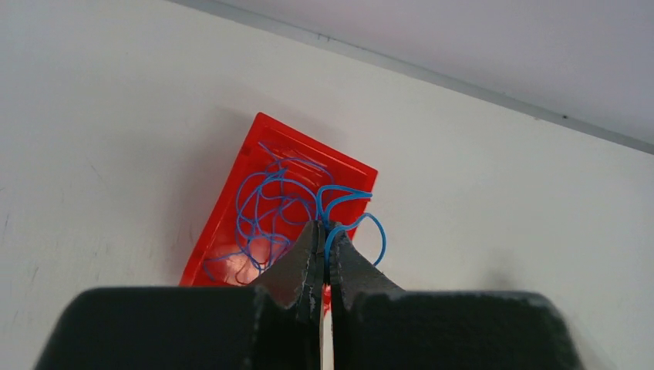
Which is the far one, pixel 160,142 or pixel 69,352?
pixel 160,142
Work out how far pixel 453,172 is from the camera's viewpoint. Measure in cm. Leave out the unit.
44.3
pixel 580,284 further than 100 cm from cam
Nope
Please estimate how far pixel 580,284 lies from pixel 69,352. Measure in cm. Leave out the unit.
64.8
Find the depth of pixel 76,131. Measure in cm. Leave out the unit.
31.0
